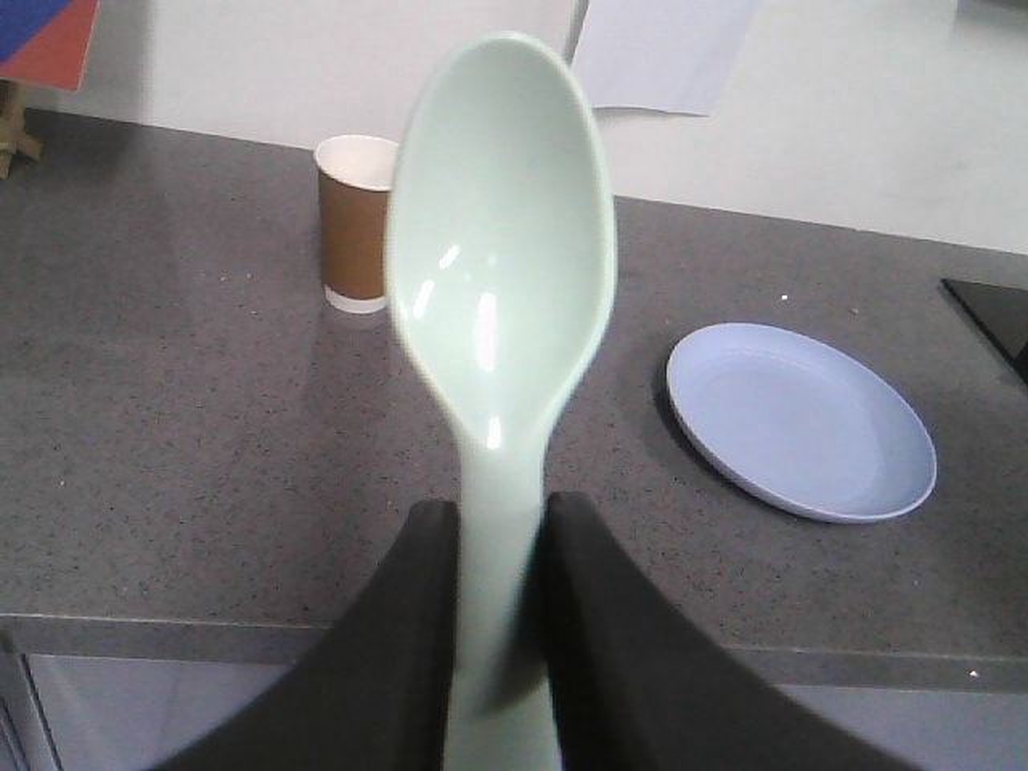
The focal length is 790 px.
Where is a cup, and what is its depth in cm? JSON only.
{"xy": [355, 164], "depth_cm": 67.1}
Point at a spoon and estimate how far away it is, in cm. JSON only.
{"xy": [501, 252], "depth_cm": 13.4}
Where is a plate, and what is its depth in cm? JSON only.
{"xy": [787, 416], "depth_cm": 68.7}
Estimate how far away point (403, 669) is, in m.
0.074
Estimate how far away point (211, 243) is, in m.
0.733
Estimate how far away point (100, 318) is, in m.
0.628
